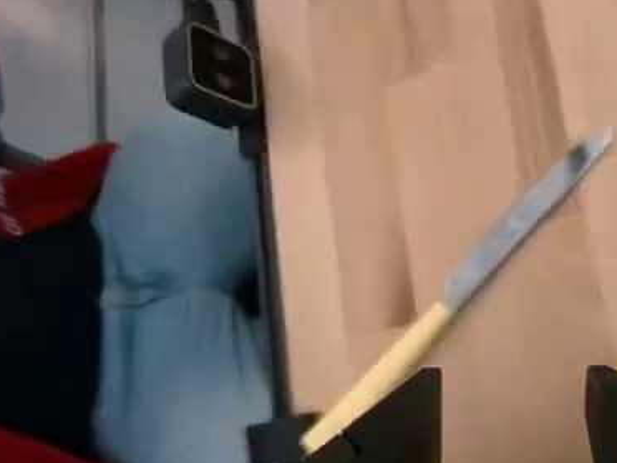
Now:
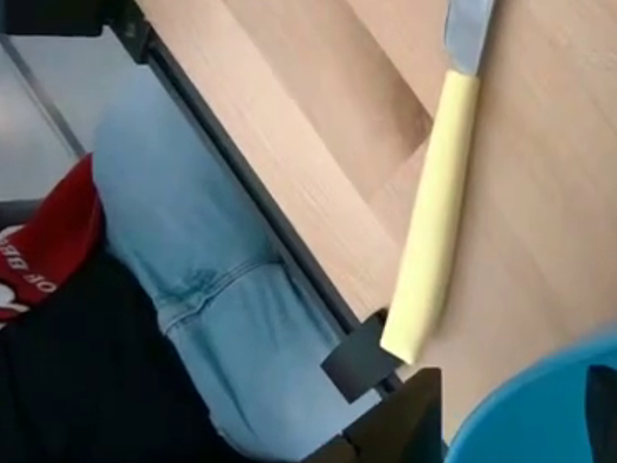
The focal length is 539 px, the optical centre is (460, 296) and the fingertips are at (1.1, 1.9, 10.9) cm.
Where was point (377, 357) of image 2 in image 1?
[291, 446]
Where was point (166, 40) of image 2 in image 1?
[271, 157]
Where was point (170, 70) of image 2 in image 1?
[260, 172]
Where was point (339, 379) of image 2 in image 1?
[254, 445]
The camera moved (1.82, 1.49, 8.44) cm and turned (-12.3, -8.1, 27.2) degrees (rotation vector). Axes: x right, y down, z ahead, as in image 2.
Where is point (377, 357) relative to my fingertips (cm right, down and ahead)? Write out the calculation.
Same point in image 1: (291, 446)
Lens distortion: small
With the camera's turn undone = (291, 446) rotated by (12.3, 8.1, -27.2) degrees = (429, 367)
Parallax in x = 429 − 377 = 52 px
Pixels from centre = 429 − 460 = -31 px
Depth = (focal length × move right − pixels from centre × move ahead) / parallax = (539 × 1.82 − (-31) × 8.44) / 52 = (980.98 − (-261.64)) / 52 = 1242.62 / 52 = 23.9 cm
Right of the camera = (x − centre x) × depth / focal length = (377 − 460) × 23.9 / 539 = -3.7 cm
Down from the camera = (y − centre y) × depth / focal length = (357 − 296) × 23.9 / 539 = 2.7 cm
From the fingertips = (right, down, depth) − fingertips = (-3.7, 2.7, 23.9) − (1.1, 1.9, 10.9) = (-4.8, 0.8, 13.0) cm
Between the fingers? no
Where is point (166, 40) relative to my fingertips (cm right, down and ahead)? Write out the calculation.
Same point in image 1: (271, 157)
Lens distortion: small
With the camera's turn undone = (271, 157) rotated by (12.3, 8.1, -27.2) degrees = (272, 128)
Parallax in x = 272 − 166 = 106 px
Pixels from centre = 272 − 460 = -188 px
Depth = (focal length × move right − pixels from centre × move ahead) / parallax = (539 × 1.82 − (-188) × 8.44) / 106 = (980.98 − (-1586.72)) / 106 = 2567.7 / 106 = 24.2 cm
Right of the camera ≈ -13.4 cm
Down from the camera ≈ -11.6 cm
From the fingertips = (right, down, depth) − fingertips = (-13.4, -11.6, 24.2) − (1.1, 1.9, 10.9) = (-14.5, -13.5, 13.3) cm
Between the fingers? no
